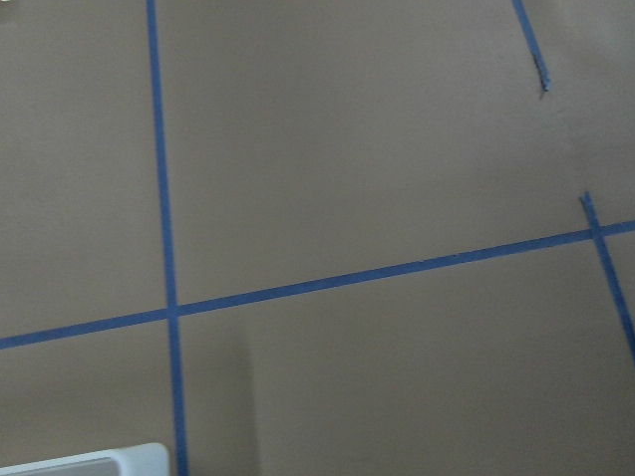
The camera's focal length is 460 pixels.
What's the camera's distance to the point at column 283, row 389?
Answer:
38.3 cm
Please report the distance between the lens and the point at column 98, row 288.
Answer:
40.0 cm
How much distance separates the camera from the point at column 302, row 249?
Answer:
41.5 cm
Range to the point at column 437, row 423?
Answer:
37.8 cm
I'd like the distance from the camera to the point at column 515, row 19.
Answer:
48.7 cm
